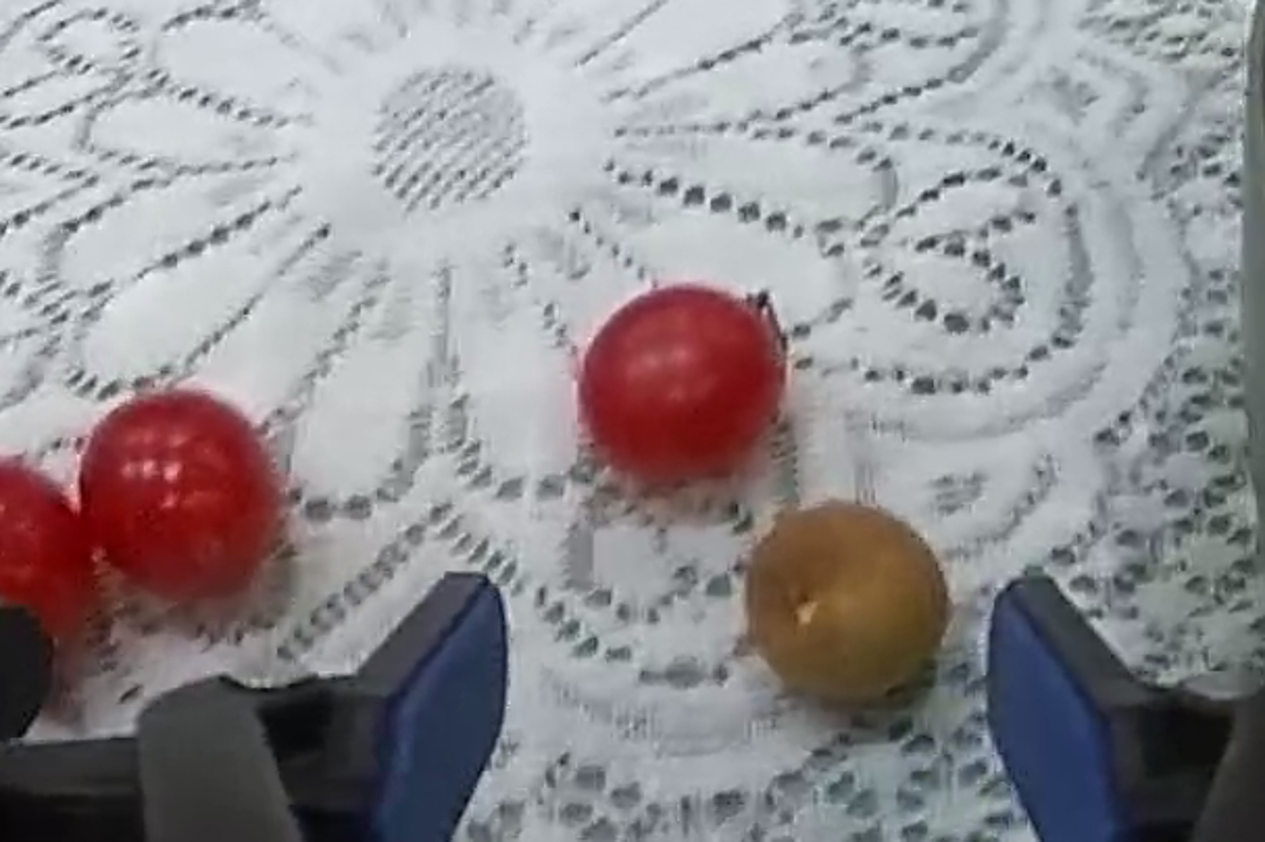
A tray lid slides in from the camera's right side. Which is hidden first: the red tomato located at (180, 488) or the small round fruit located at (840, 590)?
the small round fruit
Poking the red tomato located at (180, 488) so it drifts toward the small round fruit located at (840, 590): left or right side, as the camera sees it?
left
